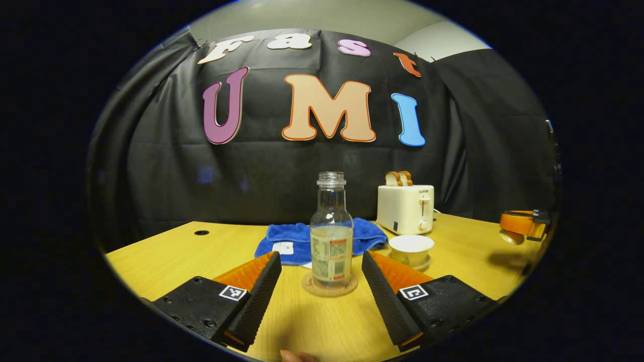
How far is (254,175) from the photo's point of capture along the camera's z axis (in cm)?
52.1

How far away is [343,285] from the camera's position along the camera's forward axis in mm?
201

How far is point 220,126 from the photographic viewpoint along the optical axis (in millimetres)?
450

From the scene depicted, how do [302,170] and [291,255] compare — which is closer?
[291,255]

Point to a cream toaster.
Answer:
(405,208)

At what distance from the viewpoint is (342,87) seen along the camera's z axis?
1.725 ft

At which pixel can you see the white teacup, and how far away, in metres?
(411, 248), 0.219 metres

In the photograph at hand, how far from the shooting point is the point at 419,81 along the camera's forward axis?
2.027 ft

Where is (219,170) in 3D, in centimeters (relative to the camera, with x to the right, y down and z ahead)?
(-36.6, -5.1, 50.0)

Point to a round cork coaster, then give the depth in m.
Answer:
[330,292], 0.189 m

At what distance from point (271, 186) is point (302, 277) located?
0.37 meters

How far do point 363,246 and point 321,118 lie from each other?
0.47 meters

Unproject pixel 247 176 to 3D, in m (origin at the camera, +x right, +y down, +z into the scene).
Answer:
(-0.255, -0.025, 0.518)

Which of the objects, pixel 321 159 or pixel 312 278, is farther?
pixel 321 159

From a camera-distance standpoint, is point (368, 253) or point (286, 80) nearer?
point (368, 253)

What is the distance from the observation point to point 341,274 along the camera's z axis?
0.20m

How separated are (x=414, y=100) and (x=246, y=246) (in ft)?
3.15

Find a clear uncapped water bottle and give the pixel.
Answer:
[331, 236]

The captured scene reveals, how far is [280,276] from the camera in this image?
240 millimetres

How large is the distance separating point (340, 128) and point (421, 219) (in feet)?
1.40

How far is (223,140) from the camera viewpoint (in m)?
0.46

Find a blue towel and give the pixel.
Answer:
(307, 240)
